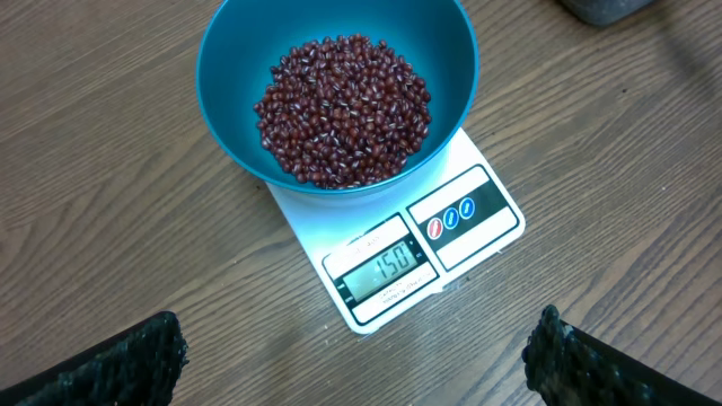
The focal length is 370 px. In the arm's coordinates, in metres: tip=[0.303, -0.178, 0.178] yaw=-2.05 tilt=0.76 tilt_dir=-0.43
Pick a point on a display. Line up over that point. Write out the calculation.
Display: pixel (384, 271)
Where the gripper would land: (370, 323)
Error right in the picture ≈ 0.009 m
Error up in the picture ≈ 0.036 m
Picture right, in the arm's axes = (cos(yaw), sin(yaw)) = (cos(-2.05), sin(-2.05)) = (-0.461, -0.887)
Picture up, in the arm's axes = (-sin(yaw), cos(yaw)) = (0.887, -0.461)
Move = error right × picture right + error up × picture up = 0.009 × (-0.461, -0.887) + 0.036 × (0.887, -0.461) = (0.028, -0.025) m
Goal = tip + move = (0.303, -0.178) + (0.028, -0.025) = (0.331, -0.203) m
Length of the move = √(0.028² + (-0.025)²) = 0.038 m
Lined up before the move (within 0.02 m)? 0.038 ≥ 0.02, so no
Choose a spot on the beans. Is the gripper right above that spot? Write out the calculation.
Beans: pixel (343, 107)
Where the gripper would land: (370, 323)
Error right in the picture ≈ -0.018 m
Error up in the picture ≈ 0.143 m
Picture right, in the arm's axes = (cos(yaw), sin(yaw)) = (cos(-2.05), sin(-2.05)) = (-0.461, -0.887)
Picture up, in the arm's axes = (-sin(yaw), cos(yaw)) = (0.887, -0.461)
Move = error right × picture right + error up × picture up = -0.018 × (-0.461, -0.887) + 0.143 × (0.887, -0.461) = (0.135, -0.050) m
Goal = tip + move = (0.303, -0.178) + (0.135, -0.050) = (0.438, -0.228) m
Length of the move = √(0.135² + (-0.050)²) = 0.144 m
Lined up (within 0.02 m)? 0.144 ≥ 0.02, so no
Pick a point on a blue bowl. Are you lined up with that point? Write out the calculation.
Blue bowl: pixel (226, 78)
Where the gripper would land: (370, 323)
Error right in the picture ≈ -0.095 m
Error up in the picture ≈ 0.154 m
Picture right, in the arm's axes = (cos(yaw), sin(yaw)) = (cos(-2.05), sin(-2.05)) = (-0.461, -0.887)
Picture up, in the arm's axes = (-sin(yaw), cos(yaw)) = (0.887, -0.461)
Move = error right × picture right + error up × picture up = -0.095 × (-0.461, -0.887) + 0.154 × (0.887, -0.461) = (0.180, 0.013) m
Goal = tip + move = (0.303, -0.178) + (0.180, 0.013) = (0.483, -0.165) m
Length of the move = √(0.180² + 0.013²) = 0.180 m
Lined up (within 0.02 m)? 0.180 ≥ 0.02, so no
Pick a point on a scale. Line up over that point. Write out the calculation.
Scale: pixel (474, 236)
Where the gripper would land: (370, 323)
Error right in the picture ≈ 0.076 m
Error up in the picture ≈ 0.062 m
Picture right, in the arm's axes = (cos(yaw), sin(yaw)) = (cos(-2.05), sin(-2.05)) = (-0.461, -0.887)
Picture up, in the arm's axes = (-sin(yaw), cos(yaw)) = (0.887, -0.461)
Move = error right × picture right + error up × picture up = 0.076 × (-0.461, -0.887) + 0.062 × (0.887, -0.461) = (0.020, -0.096) m
Goal = tip + move = (0.303, -0.178) + (0.020, -0.096) = (0.323, -0.274) m
Length of the move = √(0.020² + (-0.096)²) = 0.098 m
Lined up before the move (within 0.02 m)? 0.098 ≥ 0.02, so no
